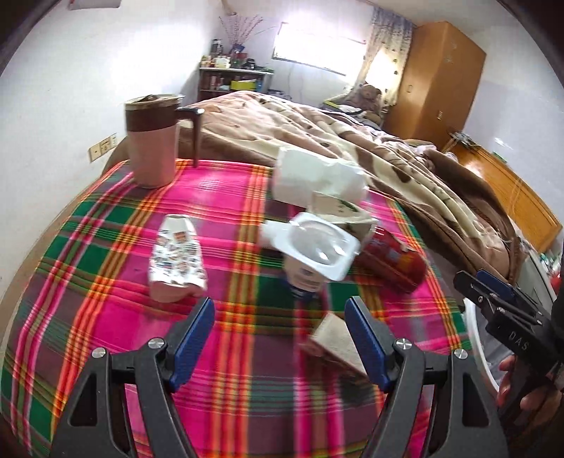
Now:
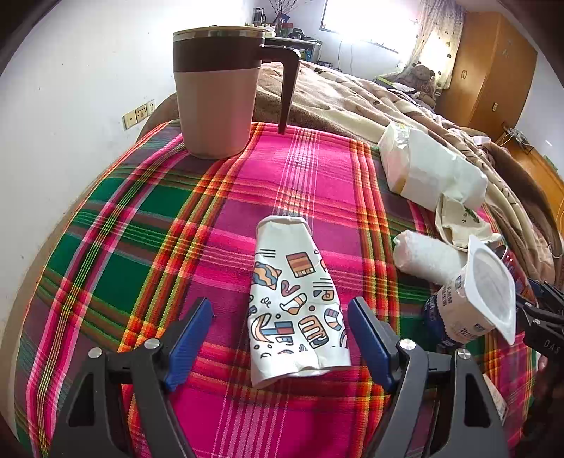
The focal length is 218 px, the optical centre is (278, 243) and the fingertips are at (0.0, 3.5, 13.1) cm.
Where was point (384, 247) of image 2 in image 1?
[255, 234]
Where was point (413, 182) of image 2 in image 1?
[282, 187]
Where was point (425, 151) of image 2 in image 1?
[298, 163]
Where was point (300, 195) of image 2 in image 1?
[201, 207]
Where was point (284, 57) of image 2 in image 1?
[188, 118]
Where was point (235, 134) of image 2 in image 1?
[165, 171]
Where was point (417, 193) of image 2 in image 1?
[287, 195]
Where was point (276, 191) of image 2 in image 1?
[186, 206]
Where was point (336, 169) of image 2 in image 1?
[231, 188]
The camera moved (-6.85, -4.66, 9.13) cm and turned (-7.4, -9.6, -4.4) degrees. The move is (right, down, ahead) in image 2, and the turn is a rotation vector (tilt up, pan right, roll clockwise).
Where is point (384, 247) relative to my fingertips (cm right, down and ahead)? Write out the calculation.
Same point in image 1: (255, 234)
Lens distortion: too large to triangulate
Depth by eye ~ 16.0 cm
Right of the camera ~ 8.5 cm
Down from the camera ~ 0.4 cm
Offset = (right, down, depth) - fingertips = (8.5, 0.4, 16.0) - (0.0, 3.5, 13.1) = (8.5, -3.1, 2.9) cm
Between the fingers? no
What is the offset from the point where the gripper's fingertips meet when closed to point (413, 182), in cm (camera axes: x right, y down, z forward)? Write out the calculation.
Same point in image 1: (282, 187)
Lens distortion: too large to triangulate
Depth by eye ~ 17.1 cm
Right of the camera ~ 12.7 cm
Down from the camera ~ -5.7 cm
Offset = (right, down, depth) - fingertips = (12.7, -5.7, 17.1) - (0.0, 3.5, 13.1) = (12.7, -9.2, 4.0) cm
Between the fingers? no
